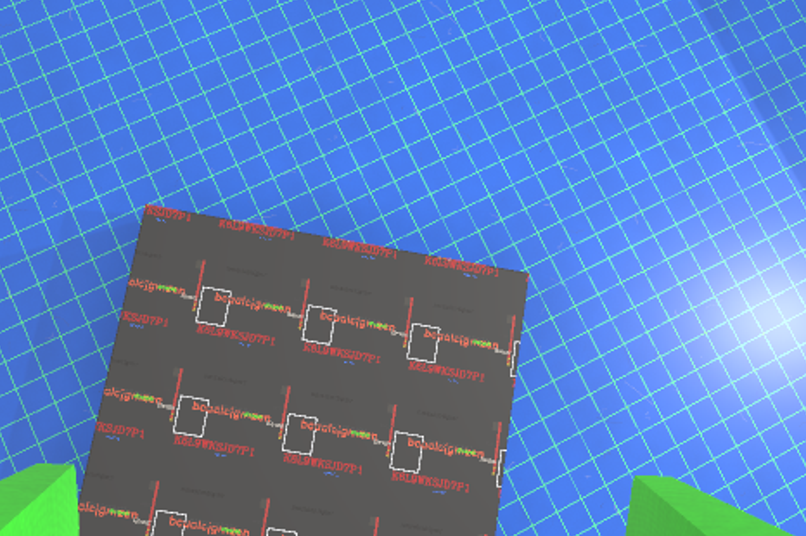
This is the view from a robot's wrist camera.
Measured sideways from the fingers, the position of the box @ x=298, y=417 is 26 mm left.
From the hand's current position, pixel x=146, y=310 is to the left.
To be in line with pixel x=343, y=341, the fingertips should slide 4 mm left.
